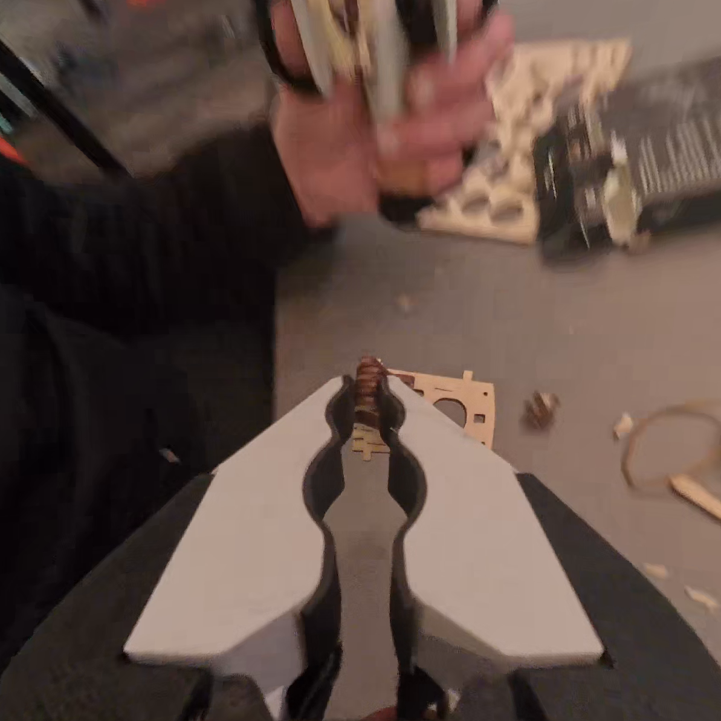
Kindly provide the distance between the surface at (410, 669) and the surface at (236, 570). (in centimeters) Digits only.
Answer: 18.0
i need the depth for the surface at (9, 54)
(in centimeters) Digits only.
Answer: 58.1
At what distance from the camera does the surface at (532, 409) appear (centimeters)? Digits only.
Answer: 24.4
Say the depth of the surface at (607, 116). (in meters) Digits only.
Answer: 0.297
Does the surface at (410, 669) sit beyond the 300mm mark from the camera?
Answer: no
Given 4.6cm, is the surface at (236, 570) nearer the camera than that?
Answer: no
